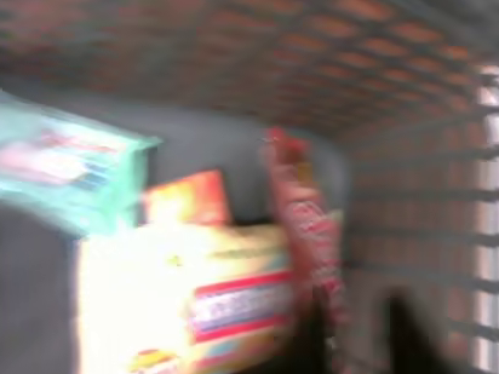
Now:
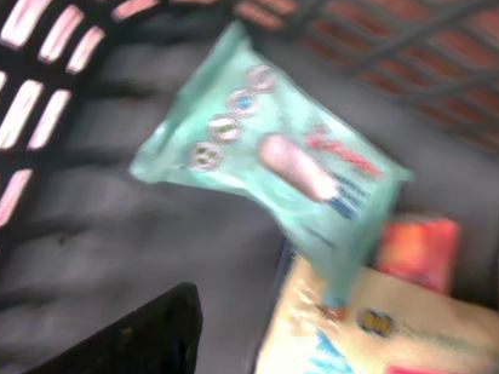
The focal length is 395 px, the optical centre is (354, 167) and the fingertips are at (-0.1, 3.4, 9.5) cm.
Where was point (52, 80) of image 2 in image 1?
out of view
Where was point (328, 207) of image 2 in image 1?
[80, 182]
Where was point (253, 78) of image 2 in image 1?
out of view
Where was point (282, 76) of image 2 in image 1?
out of view
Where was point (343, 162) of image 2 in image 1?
[80, 149]
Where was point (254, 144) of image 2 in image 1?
out of view
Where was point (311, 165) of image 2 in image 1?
[48, 158]
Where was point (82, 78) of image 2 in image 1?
out of view
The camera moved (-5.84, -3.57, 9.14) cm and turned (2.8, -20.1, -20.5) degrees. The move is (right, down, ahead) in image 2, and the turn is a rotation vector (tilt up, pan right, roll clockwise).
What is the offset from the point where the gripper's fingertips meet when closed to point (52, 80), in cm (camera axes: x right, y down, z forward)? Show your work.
Match in image 1: out of view, so can't triangulate
Depth ~ 15.0 cm
Right of the camera ~ -11.6 cm
Down from the camera ~ -3.4 cm
From the fingertips = (right, down, depth) - fingertips = (-11.6, -3.4, 15.0) - (-0.1, 3.4, 9.5) = (-11.5, -6.8, 5.5) cm
If I closed now, would that point be between the fingertips? no
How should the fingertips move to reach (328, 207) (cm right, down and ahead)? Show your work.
Match in image 1: (80, 182)
Lens distortion: small
Without the rotation = (80, 182) rotated by (-2.8, 20.1, 20.5) degrees = (255, 137)
Disparity in x = 255 - 328 = -73 px
Pixels from centre = 255 - 354 = -99 px
Depth = (focal length * move right - pixels from centre * move ahead) / disparity = (395 * (-5.84) - (-99) * 9.14) / (-73) = (-2306.8 - (-904.86)) / (-73) = -1401.94 / (-73) = 19.2 cm
Right of the camera = (x - centre x) * depth / focal length = (328 - 354) * 19.2 / 395 = -1.3 cm
Down from the camera = (y - centre y) * depth / focal length = (207 - 167) * 19.2 / 395 = 1.9 cm
From the fingertips = (right, down, depth) - fingertips = (-1.3, 1.9, 19.2) - (-0.1, 3.4, 9.5) = (-1.2, -1.5, 9.7) cm
If I closed now, would that point be between the fingertips? no
